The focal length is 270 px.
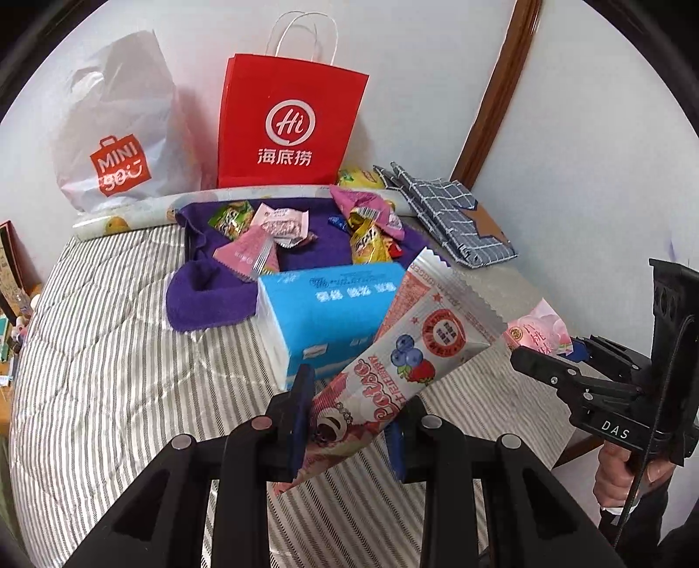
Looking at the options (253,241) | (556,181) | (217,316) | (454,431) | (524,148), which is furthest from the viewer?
(524,148)

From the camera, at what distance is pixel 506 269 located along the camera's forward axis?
1.695 ft

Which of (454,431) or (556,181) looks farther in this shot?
(556,181)

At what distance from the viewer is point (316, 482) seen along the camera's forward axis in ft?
0.530

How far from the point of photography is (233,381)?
20.5 centimetres

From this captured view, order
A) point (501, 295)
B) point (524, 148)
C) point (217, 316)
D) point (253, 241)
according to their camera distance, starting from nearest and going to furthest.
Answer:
point (217, 316)
point (253, 241)
point (501, 295)
point (524, 148)

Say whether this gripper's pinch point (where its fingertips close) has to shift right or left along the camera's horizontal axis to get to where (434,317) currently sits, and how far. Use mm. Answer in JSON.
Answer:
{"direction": "right", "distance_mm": 28}

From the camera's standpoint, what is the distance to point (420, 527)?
14.4 cm

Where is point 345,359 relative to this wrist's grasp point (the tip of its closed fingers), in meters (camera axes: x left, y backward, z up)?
(-0.001, -0.084, -0.011)

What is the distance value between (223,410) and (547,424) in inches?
13.97

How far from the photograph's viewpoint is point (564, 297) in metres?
0.512

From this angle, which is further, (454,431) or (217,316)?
(217,316)

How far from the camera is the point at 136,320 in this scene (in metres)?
0.215

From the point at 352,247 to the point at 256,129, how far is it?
0.847ft

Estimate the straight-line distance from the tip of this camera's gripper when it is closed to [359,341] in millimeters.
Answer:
76

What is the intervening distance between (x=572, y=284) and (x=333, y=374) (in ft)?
2.108

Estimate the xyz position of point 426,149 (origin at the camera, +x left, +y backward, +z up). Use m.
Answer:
(-0.227, -0.632, 0.427)

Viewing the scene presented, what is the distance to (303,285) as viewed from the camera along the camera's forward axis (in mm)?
219

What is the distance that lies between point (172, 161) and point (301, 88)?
9.07 inches

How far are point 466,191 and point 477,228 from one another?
0.152 meters

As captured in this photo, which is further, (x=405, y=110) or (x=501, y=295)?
(x=405, y=110)

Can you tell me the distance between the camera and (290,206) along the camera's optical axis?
0.408 m

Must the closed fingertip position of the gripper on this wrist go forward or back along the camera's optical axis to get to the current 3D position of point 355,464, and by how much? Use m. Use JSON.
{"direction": "forward", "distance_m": 0.047}

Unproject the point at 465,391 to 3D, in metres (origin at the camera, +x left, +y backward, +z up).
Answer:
(-0.126, -0.251, -0.092)

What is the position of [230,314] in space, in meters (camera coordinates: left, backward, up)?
(0.108, -0.237, -0.010)

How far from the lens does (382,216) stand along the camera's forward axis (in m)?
0.384

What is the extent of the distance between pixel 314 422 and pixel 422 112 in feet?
2.362
